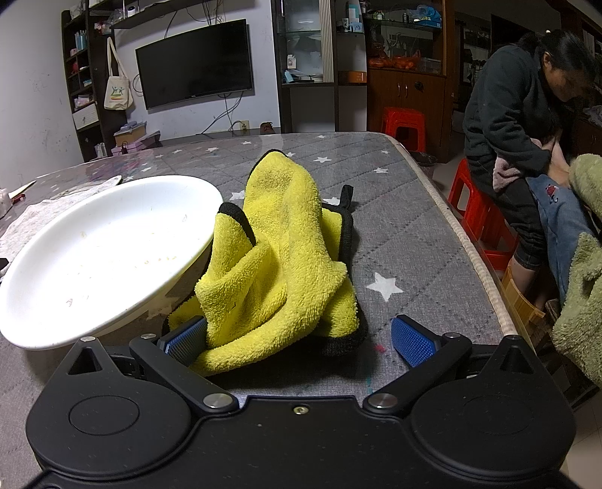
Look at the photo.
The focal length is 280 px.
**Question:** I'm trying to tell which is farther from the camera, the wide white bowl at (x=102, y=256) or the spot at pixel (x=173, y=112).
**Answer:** The spot at pixel (x=173, y=112)

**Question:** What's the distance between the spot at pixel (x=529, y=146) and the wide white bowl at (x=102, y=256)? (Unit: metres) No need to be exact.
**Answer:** ~0.93 m

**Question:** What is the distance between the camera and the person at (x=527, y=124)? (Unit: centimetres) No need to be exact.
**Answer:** ~57 cm

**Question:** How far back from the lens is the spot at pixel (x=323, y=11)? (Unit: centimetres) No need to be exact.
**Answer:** ~129 cm

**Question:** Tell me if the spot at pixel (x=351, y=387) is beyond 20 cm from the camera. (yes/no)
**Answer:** No

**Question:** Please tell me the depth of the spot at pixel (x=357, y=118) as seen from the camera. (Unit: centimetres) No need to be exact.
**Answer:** ~201 cm

